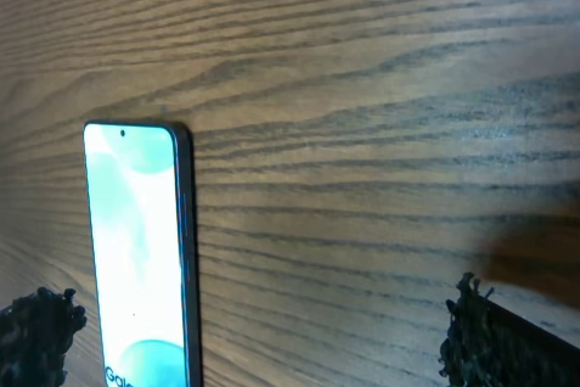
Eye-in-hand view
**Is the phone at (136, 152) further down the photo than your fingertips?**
No.

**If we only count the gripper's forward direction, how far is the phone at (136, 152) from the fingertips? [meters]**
0.089 m.

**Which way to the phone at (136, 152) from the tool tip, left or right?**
Left.

